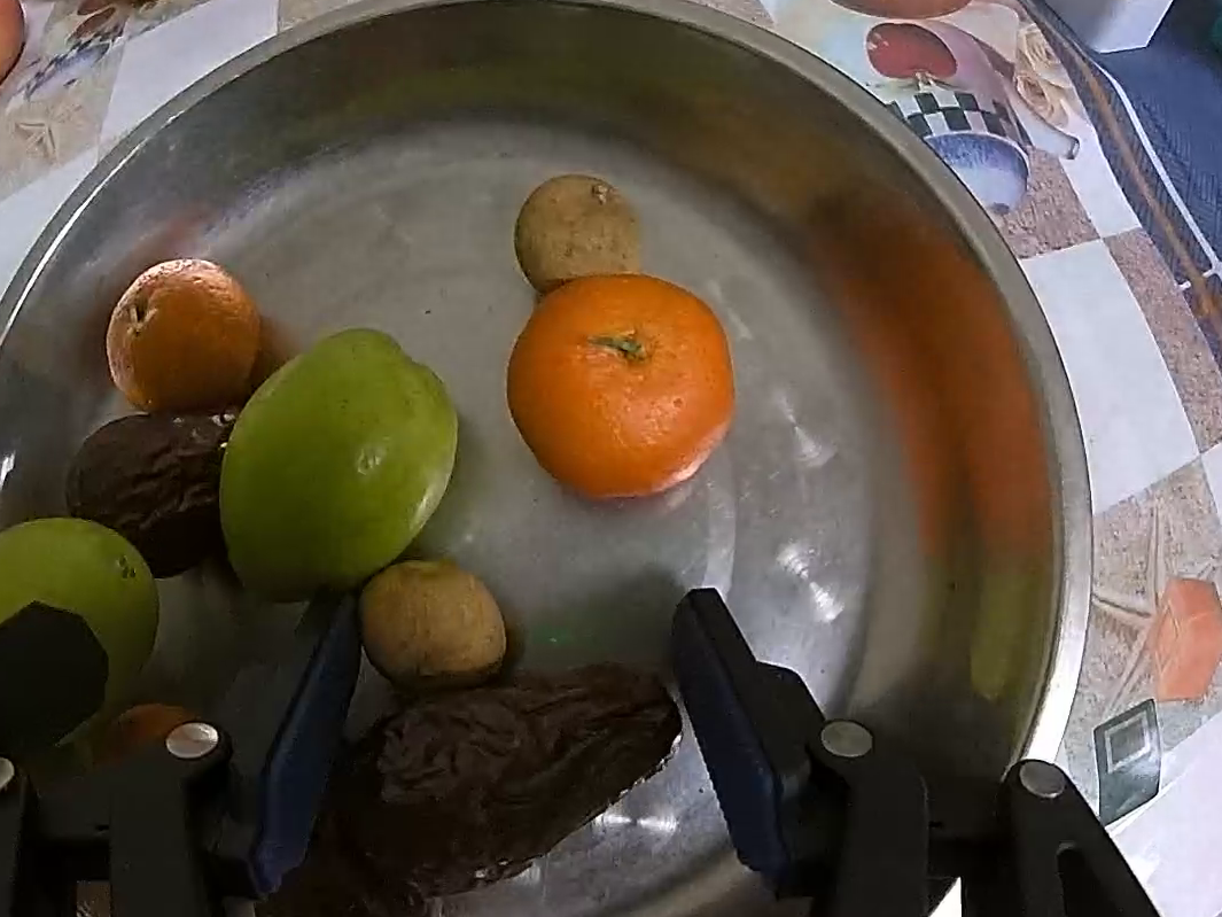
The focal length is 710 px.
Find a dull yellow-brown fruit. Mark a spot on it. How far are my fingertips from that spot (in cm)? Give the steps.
Where the fingertips would meet: pixel (515, 619), depth: about 12.9 cm
Dull yellow-brown fruit: pixel (573, 228), depth: about 12.4 cm
Forward = object depth - fingertip depth = 12.4 - 12.9 = -0.5 cm
Right of the fingertips: about 1.0 cm
Down from the fingertips: about -7.2 cm
Straight-line distance = sqrt(forward^2 + right^2 + down^2) = sqrt((-0.5)^2 + 1.0^2 + (-7.2)^2) = 7.3 cm
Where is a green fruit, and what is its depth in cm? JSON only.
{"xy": [337, 467], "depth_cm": 10.9}
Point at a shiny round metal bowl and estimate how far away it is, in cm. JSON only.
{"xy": [886, 519], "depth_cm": 11.7}
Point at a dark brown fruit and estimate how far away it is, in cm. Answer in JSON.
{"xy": [146, 472], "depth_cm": 12.2}
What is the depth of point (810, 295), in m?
0.130
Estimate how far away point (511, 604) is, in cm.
12.9
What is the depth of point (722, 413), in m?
0.109
